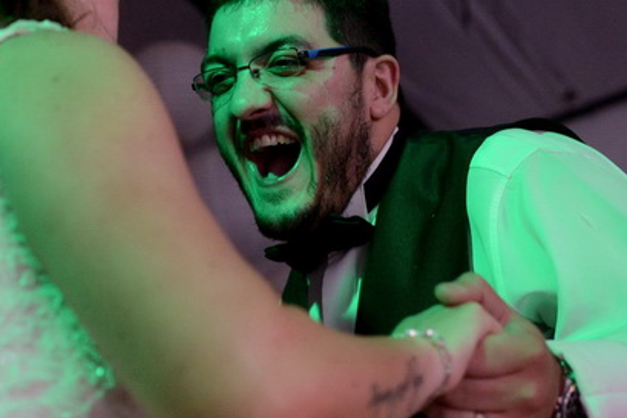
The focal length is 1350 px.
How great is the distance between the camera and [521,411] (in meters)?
1.48

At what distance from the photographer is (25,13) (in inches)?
52.7

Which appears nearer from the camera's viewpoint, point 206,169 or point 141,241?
point 141,241

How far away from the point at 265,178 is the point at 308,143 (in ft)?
0.31

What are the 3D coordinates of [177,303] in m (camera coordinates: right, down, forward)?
(-0.10, 0.07, 0.97)

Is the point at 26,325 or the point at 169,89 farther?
the point at 169,89

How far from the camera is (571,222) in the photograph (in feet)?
6.18

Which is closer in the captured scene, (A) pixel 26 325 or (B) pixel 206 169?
(A) pixel 26 325

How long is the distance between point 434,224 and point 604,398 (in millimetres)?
490

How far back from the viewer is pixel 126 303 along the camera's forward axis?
99cm

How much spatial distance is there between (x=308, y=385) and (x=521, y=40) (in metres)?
5.96

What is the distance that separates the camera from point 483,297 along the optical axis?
1453 millimetres

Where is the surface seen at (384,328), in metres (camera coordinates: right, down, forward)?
(0.10, 0.17, 1.92)

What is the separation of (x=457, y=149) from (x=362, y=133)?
0.35 m

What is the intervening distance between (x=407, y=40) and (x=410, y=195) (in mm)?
4845

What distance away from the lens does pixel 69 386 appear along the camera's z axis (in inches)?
42.8

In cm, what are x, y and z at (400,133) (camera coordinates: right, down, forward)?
(14, -12, 229)

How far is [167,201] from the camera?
39.7 inches

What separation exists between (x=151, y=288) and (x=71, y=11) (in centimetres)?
49

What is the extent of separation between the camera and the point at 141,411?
1.13 metres

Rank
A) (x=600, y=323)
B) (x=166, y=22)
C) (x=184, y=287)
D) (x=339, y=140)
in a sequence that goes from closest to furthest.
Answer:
(x=184, y=287) → (x=600, y=323) → (x=339, y=140) → (x=166, y=22)

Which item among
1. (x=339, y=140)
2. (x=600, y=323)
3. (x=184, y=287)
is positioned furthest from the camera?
(x=339, y=140)

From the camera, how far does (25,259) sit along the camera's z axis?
1094mm
